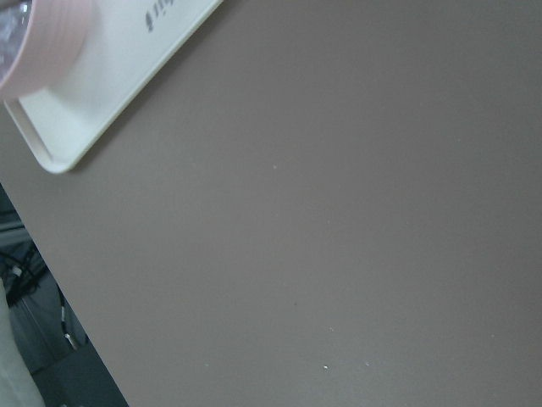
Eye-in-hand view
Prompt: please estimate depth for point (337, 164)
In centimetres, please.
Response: Roughly 32.1 centimetres from the viewpoint.

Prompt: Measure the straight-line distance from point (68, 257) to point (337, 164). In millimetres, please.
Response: Just about 325 millimetres.

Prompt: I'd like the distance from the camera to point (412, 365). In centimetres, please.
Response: It's about 31.9 centimetres away.

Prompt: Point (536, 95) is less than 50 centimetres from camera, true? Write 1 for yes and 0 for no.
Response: 1

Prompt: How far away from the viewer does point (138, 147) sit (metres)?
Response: 0.392 metres, roughly.

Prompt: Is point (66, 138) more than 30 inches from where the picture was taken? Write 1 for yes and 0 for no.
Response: 0

